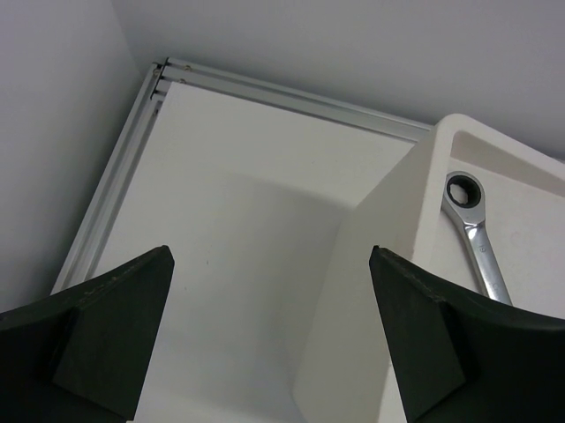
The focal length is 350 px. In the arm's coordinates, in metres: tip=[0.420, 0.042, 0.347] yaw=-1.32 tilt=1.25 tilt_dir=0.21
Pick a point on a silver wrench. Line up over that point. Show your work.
Silver wrench: pixel (465, 215)
Spot straight below the gripper: (248, 318)
Error right in the image ≈ 0.160 m
Error up in the image ≈ 0.057 m
Image right, in the arm's axes = (cos(yaw), sin(yaw)) = (cos(-1.32), sin(-1.32)) = (0.248, -0.969)
Image up, in the arm's axes = (-sin(yaw), cos(yaw)) = (0.969, 0.248)
Move = error right × image right + error up × image up = 0.160 × (0.248, -0.969) + 0.057 × (0.969, 0.248) = (0.095, -0.141) m
Goal = tip + move = (0.420, 0.042) + (0.095, -0.141) = (0.515, -0.099) m
Distance to move = √(0.095² + (-0.141)²) = 0.170 m
Lined up before moving (within 0.02 m)? 0.170 ≥ 0.02, so no
